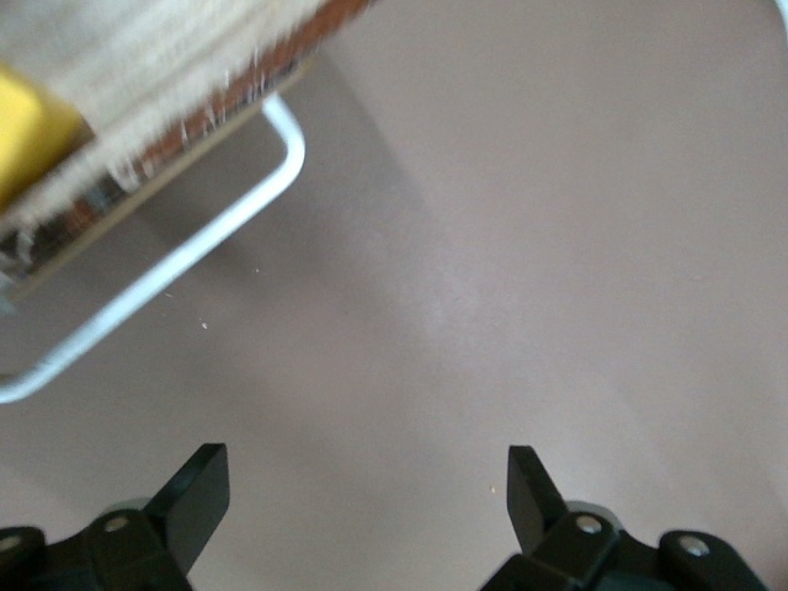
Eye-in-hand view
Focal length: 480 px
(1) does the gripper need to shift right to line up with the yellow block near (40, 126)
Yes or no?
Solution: No.
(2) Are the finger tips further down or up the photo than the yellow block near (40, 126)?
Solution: Down.
